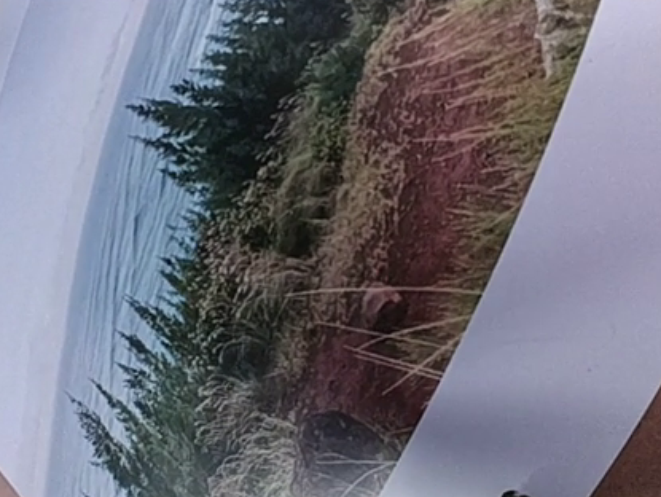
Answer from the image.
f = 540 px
* **measured depth of the surface at 443,442:** 10.3 cm
* **measured depth of the surface at 239,246:** 13.0 cm
* **measured depth of the surface at 268,115:** 12.4 cm
* **measured depth of the surface at 196,494:** 14.4 cm
* **measured depth of the surface at 284,32:** 12.2 cm
* **measured depth of the surface at 518,421:** 9.4 cm
